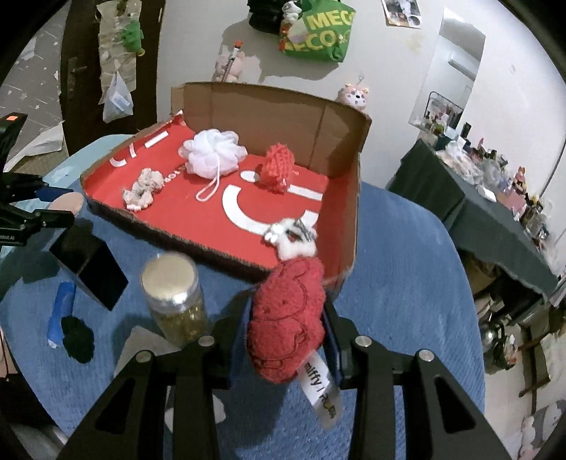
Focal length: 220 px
**Question:** Is the red knobbly sponge at pixel (286, 329) too wide to fit between the fingers when they open to 2.6 in?
**Answer:** No

**Question:** Which way, up or down in the image, would the cardboard box at pixel (325, 133) have to slide to end up at the red knobbly sponge at pixel (286, 329)?
**Answer:** Down

**Question:** In terms of the image's left and right, which way does the blue cloth at pixel (405, 294) go to reach the red knobbly sponge at pixel (286, 329)?
**Answer:** Left

